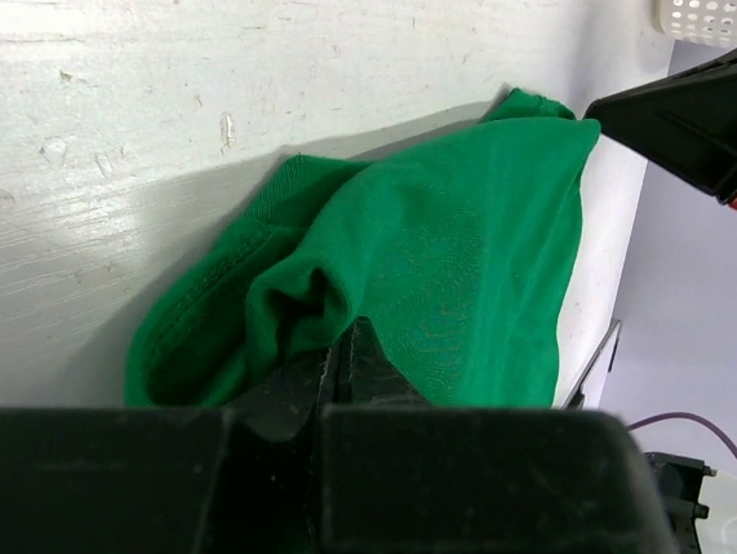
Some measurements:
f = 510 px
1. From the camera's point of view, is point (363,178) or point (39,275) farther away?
point (363,178)
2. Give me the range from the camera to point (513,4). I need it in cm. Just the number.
20.4
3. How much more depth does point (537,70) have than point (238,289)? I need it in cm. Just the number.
12.6
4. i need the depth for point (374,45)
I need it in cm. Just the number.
14.2
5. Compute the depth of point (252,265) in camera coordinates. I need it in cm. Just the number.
12.0
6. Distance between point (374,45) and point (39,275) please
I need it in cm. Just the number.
10.3
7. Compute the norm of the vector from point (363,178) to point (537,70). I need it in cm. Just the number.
15.4
